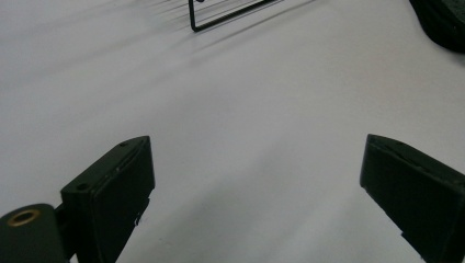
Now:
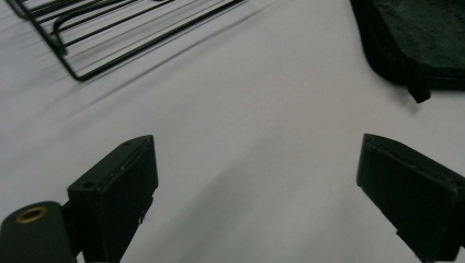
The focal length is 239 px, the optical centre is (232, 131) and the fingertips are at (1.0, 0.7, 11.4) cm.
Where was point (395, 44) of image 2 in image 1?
[454, 17]
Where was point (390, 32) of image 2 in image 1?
[449, 9]
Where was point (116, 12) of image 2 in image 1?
out of view
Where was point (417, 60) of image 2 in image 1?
out of view
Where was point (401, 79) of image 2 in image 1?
[462, 46]
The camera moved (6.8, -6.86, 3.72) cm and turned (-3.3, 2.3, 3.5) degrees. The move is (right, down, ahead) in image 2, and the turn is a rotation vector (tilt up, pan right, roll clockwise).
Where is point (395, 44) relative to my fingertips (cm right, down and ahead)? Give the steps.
In image 1: (454, 17)
Lens distortion: small
With the camera's turn undone = (454, 17) rotated by (3.3, -2.3, -3.5) degrees = (436, -9)
Shift in y = -9 - 44 = -53 px
Pixels from centre = -9 - 131 = -140 px
Depth = (focal length × move down - pixels from centre × move ahead) / shift = (239 × (-6.86) - (-140) × 3.72) / (-53) = (-1639.54 - (-520.8)) / (-53) = -1118.74 / (-53) = 21.1 cm
Right of the camera ≈ 14.5 cm
Down from the camera ≈ -7.8 cm
Offset = (right, down, depth) - fingertips = (14.5, -7.8, 21.1) - (1.0, 0.7, 11.4) = (13.5, -8.5, 9.7) cm
Between the fingers? no
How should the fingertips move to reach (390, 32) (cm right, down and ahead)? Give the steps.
In image 1: (449, 9)
Lens distortion: small
With the camera's turn undone = (449, 9) rotated by (3.3, -2.3, -3.5) degrees = (431, -17)
Shift in y = -17 - 32 = -49 px
Pixels from centre = -17 - 131 = -148 px
Depth = (focal length × move down - pixels from centre × move ahead) / shift = (239 × (-6.86) - (-148) × 3.72) / (-49) = (-1639.54 - (-550.56)) / (-49) = -1088.98 / (-49) = 22.2 cm
Right of the camera ≈ 14.9 cm
Down from the camera ≈ -9.4 cm
Offset = (right, down, depth) - fingertips = (14.9, -9.4, 22.2) - (1.0, 0.7, 11.4) = (13.9, -10.1, 10.8) cm
Between the fingers? no
